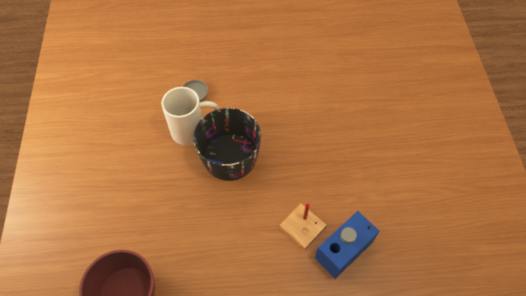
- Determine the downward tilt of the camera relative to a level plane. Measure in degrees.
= 60
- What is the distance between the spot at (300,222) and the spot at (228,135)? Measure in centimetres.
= 23.7
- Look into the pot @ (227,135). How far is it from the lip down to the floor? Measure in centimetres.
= 7.9
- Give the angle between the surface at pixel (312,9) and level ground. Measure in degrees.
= 0
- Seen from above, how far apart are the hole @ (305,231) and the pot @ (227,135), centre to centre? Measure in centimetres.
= 21.4
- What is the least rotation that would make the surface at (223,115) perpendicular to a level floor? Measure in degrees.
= 5
